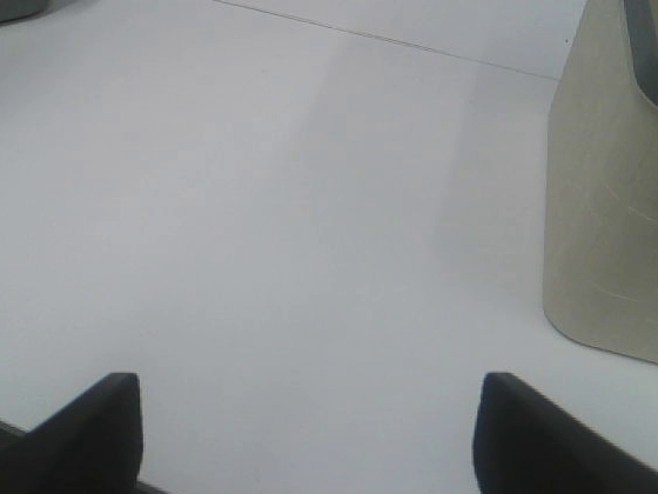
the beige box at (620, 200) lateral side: Right
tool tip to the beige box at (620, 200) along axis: 230 millimetres
